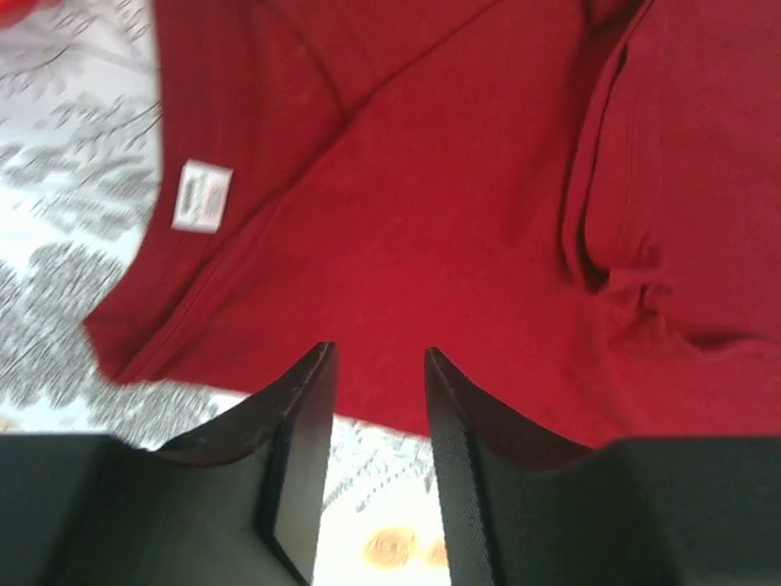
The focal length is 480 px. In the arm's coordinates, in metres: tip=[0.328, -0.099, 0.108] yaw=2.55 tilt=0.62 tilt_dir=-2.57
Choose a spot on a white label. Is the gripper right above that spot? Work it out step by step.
White label: at (201, 198)
Where the gripper would land: (329, 278)
Error right in the image ~ -0.055 m
Error up in the image ~ 0.040 m
Image right, in the arm's axes = (cos(yaw), sin(yaw)) = (cos(2.55), sin(2.55)) = (-0.830, 0.558)
Image up, in the arm's axes = (-sin(yaw), cos(yaw)) = (-0.558, -0.830)
Move = error right * image right + error up * image up = -0.055 * (-0.830, 0.558) + 0.040 * (-0.558, -0.830) = (0.023, -0.064) m
New position = tip + move = (0.328, -0.099) + (0.023, -0.064) = (0.351, -0.163) m
Distance to move = sqrt(0.023**2 + (-0.064)**2) = 0.068 m
Lined up (within 0.02 m)? 0.068 >= 0.02, so no
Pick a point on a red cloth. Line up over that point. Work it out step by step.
Red cloth: at (527, 188)
Where the gripper would land: (329, 278)
Error right in the image ~ 0.098 m
Error up in the image ~ 0.042 m
Image right, in the arm's axes = (cos(yaw), sin(yaw)) = (cos(2.55), sin(2.55)) = (-0.830, 0.558)
Image up, in the arm's axes = (-sin(yaw), cos(yaw)) = (-0.558, -0.830)
Move = error right * image right + error up * image up = 0.098 * (-0.830, 0.558) + 0.042 * (-0.558, -0.830) = (-0.105, 0.020) m
New position = tip + move = (0.328, -0.099) + (-0.105, 0.020) = (0.223, -0.079) m
Distance to move = sqrt((-0.105)**2 + 0.020**2) = 0.107 m
Already lined up (within 0.02 m)? 0.107 >= 0.02, so no
